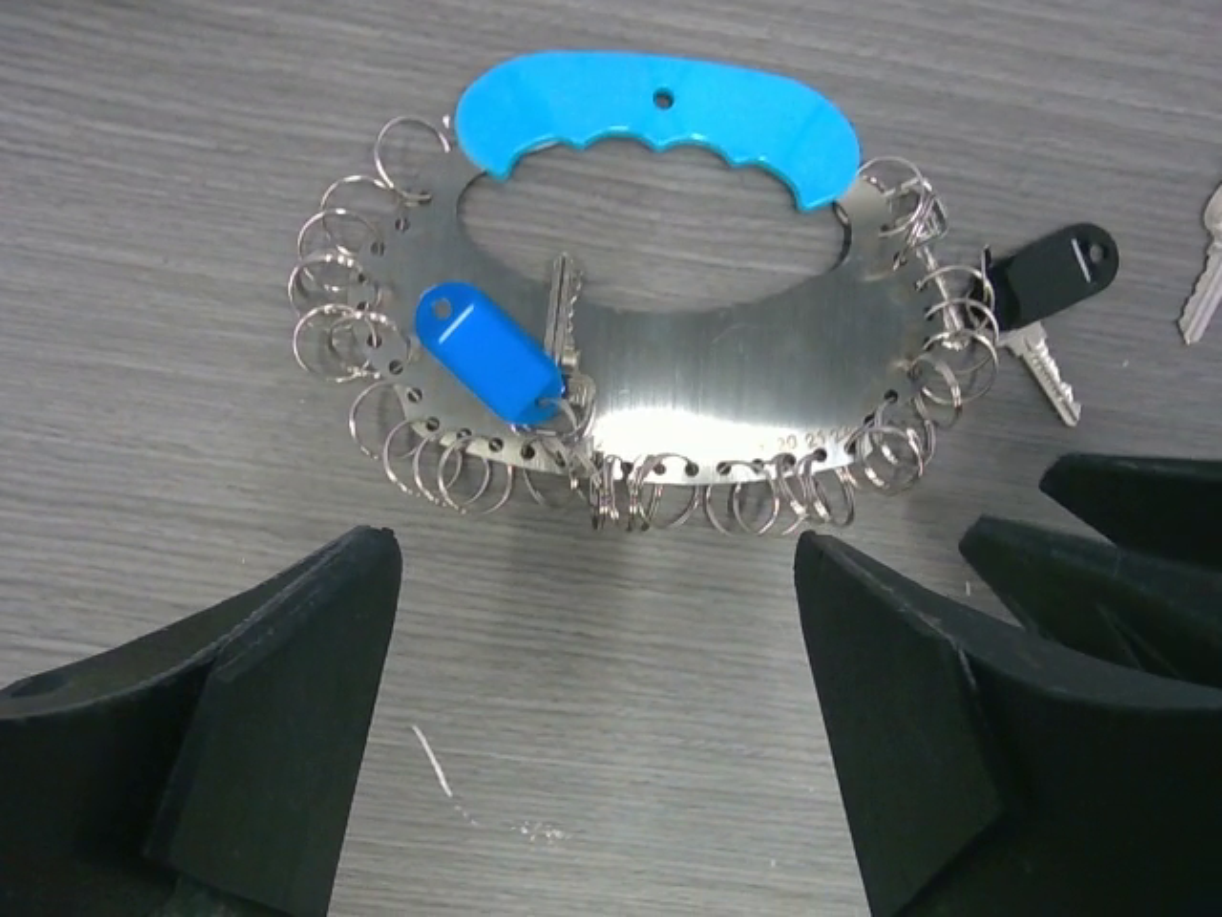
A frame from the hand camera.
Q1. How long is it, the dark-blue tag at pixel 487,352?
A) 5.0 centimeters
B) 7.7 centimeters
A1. A

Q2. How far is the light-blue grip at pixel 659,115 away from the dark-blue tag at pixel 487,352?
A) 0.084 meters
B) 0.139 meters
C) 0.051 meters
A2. A

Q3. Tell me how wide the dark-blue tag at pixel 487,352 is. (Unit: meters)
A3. 0.022 meters.

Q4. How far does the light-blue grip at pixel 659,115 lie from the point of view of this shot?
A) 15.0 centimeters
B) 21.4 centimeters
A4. B

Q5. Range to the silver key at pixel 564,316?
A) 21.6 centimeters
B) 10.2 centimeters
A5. A

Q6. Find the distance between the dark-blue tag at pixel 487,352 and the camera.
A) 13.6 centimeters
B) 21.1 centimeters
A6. B

